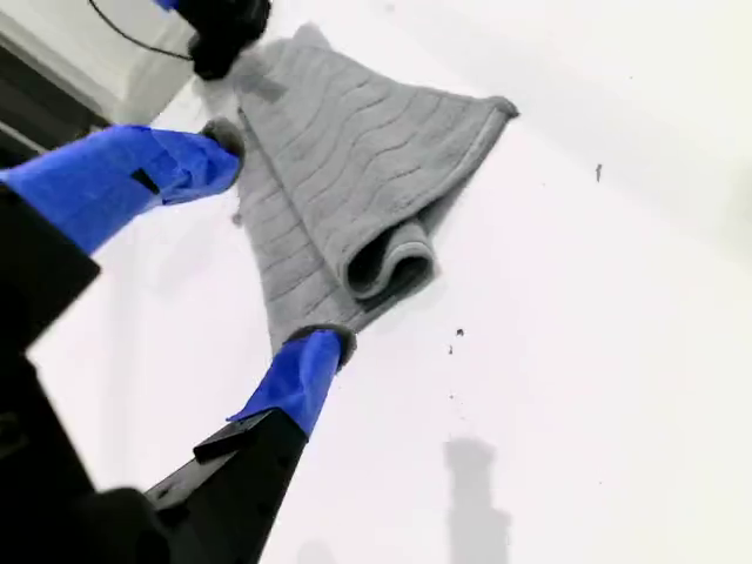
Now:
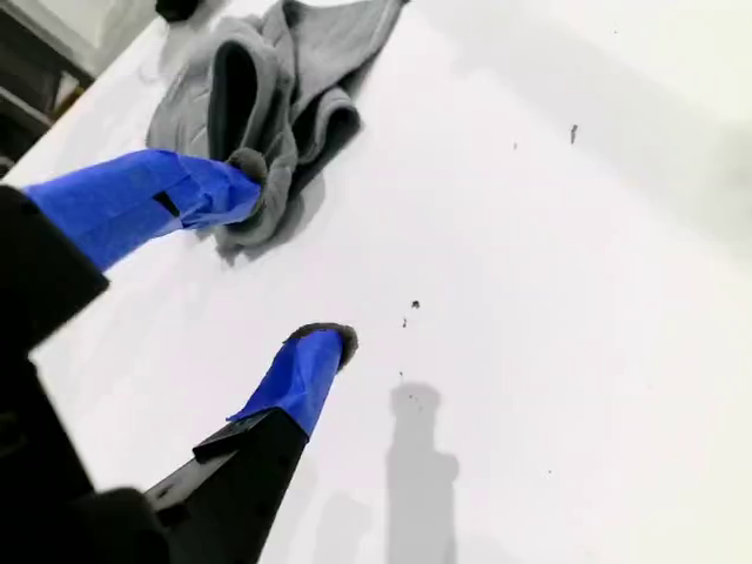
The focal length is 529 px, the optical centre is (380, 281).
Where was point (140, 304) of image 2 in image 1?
[189, 340]
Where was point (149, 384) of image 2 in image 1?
[204, 415]
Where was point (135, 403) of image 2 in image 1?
[191, 434]
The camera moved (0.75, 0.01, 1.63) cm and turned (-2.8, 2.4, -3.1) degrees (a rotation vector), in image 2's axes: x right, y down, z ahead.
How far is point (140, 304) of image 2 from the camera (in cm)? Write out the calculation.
Match in image 1: (189, 340)
Lens distortion: small
Without the rotation = (189, 340) rotated by (2.8, -2.4, 3.1) degrees = (162, 304)
Disparity in x = 162 - 140 = 22 px
Pixels from centre = 162 - 380 = -218 px
Depth = (focal length * move right - pixels from centre * move ahead) / disparity = (529 * 0.75 - (-218) * 1.63) / 22 = (396.75 - (-355.34)) / 22 = 752.09 / 22 = 34.2 cm
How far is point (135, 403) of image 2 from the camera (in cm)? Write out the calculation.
Match in image 1: (191, 434)
Lens distortion: small
Without the rotation = (191, 434) rotated by (2.8, -2.4, 3.1) degrees = (161, 398)
Disparity in x = 161 - 135 = 26 px
Pixels from centre = 161 - 380 = -219 px
Depth = (focal length * move right - pixels from centre * move ahead) / disparity = (529 * 0.75 - (-219) * 1.63) / 26 = (396.75 - (-356.97)) / 26 = 753.72 / 26 = 29.0 cm
